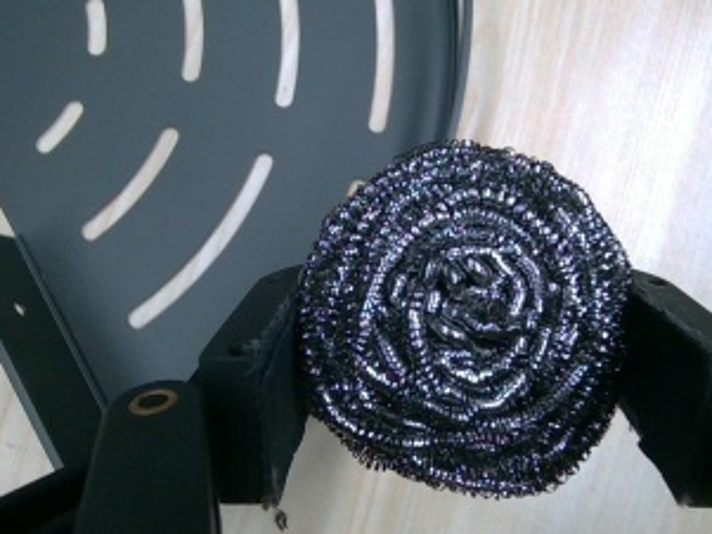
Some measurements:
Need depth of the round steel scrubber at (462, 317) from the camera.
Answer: 0.078 meters
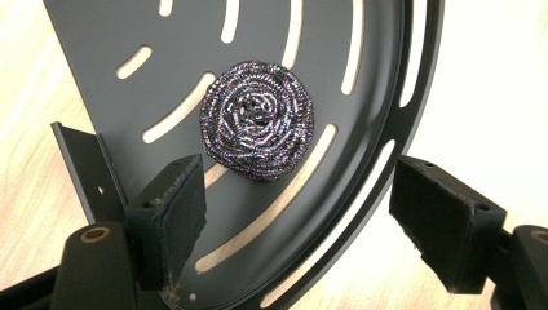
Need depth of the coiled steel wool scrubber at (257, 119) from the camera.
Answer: 0.129 meters
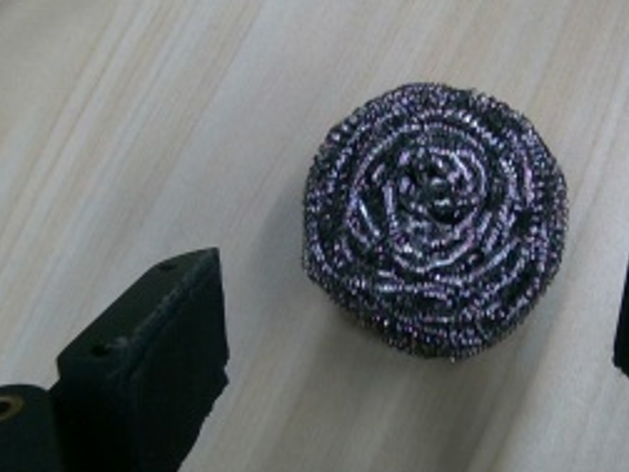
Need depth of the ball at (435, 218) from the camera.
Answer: 0.106 meters
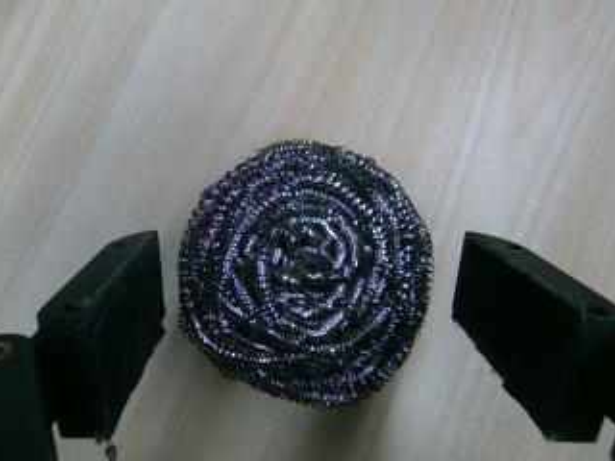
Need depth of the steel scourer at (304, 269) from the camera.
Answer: 0.085 meters
